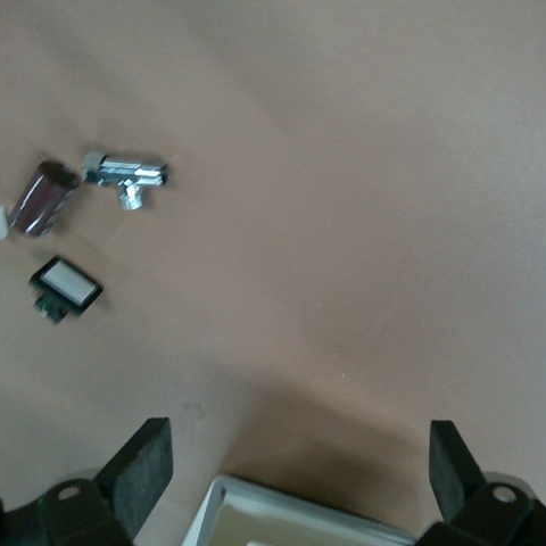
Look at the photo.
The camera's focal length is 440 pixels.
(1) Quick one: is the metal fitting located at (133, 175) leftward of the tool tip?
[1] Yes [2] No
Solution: 1
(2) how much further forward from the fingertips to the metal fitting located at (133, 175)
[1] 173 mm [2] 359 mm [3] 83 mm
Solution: 1
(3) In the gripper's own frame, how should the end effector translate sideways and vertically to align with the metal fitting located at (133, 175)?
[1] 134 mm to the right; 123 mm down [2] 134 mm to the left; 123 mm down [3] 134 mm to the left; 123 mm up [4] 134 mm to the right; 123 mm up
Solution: 3
